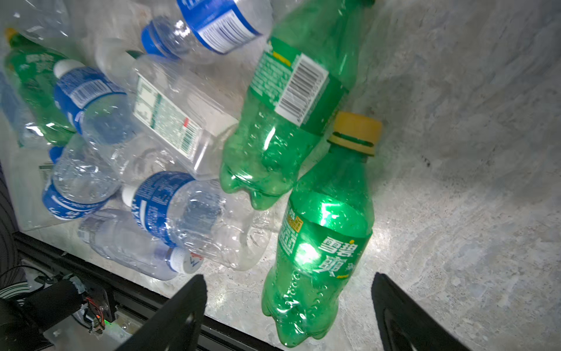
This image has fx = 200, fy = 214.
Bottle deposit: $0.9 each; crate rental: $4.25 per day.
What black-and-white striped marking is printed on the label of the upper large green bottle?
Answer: Barcode
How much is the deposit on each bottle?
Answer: $0.9
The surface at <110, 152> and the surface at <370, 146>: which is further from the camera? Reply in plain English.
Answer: the surface at <110, 152>
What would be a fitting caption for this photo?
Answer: A robot gripper hovers over a pile of plastic bottles on a grey surface.
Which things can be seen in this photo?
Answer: Green plastic bottles, clear plastic bottles with labels, a grey surface, dark gripper fingers and some wiring are in view.
